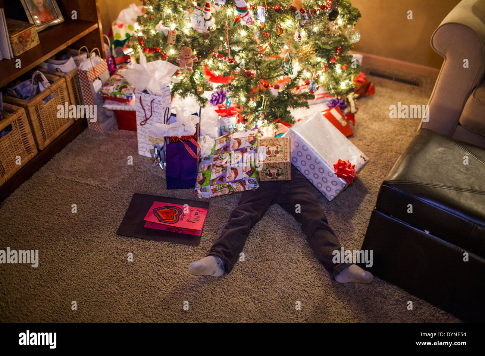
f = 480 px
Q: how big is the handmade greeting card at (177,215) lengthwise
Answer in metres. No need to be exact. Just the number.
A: 0.2
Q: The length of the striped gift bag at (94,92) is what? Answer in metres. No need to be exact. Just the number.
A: 0.4
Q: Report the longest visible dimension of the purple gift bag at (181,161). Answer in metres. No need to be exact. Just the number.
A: 0.3
